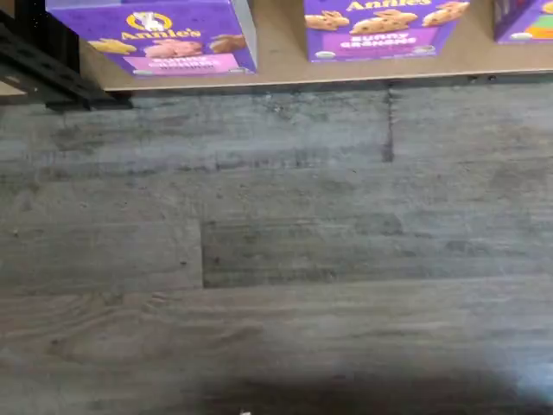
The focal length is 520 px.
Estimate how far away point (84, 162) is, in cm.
66.0
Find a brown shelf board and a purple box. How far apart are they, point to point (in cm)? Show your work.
Brown shelf board: pixel (471, 54), depth ~ 56.0 cm
Purple box: pixel (346, 30), depth ~ 47.7 cm
Offset in the image plane ~ 14.3 cm
Depth offset = 56.0 - 47.7 = 8.3 cm
Distance = sqrt(offset in the image plane**2 + depth offset**2) = sqrt(14.3**2 + 8.3**2) = 16.5 cm
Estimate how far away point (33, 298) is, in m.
0.658
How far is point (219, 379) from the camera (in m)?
0.636
